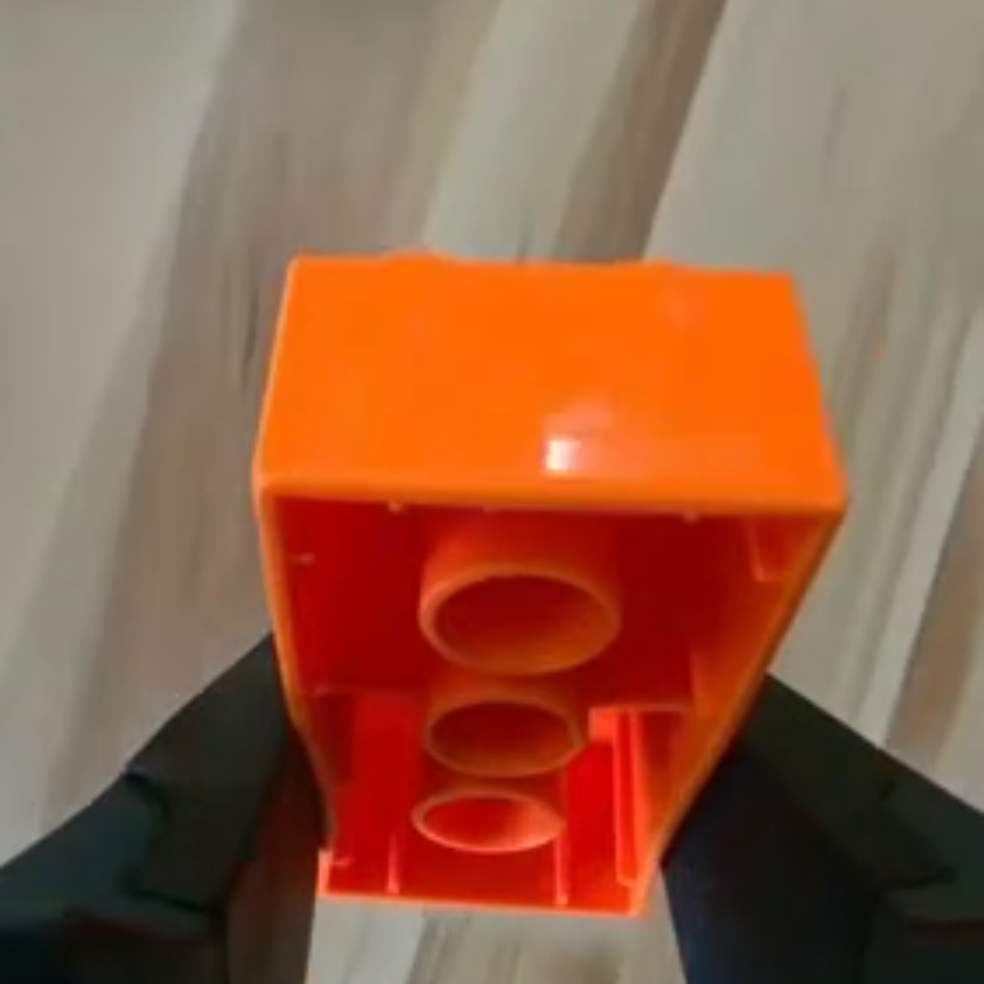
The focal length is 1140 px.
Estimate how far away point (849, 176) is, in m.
0.23
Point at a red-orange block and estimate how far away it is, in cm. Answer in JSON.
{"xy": [555, 484], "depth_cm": 6.1}
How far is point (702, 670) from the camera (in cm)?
7.6
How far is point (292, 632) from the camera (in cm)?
7.3
